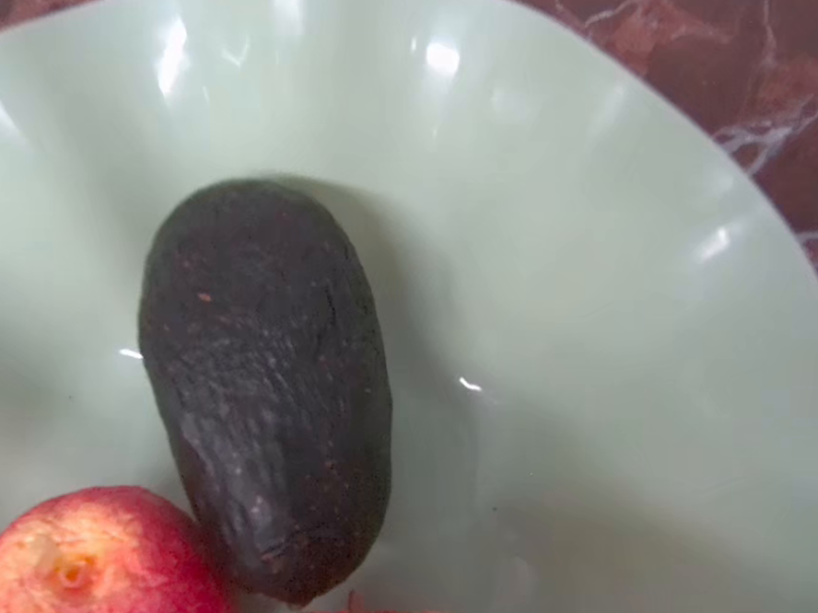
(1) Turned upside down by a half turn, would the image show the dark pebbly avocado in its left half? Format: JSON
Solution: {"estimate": "no"}
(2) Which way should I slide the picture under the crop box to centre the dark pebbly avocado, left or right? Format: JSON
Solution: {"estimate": "right"}
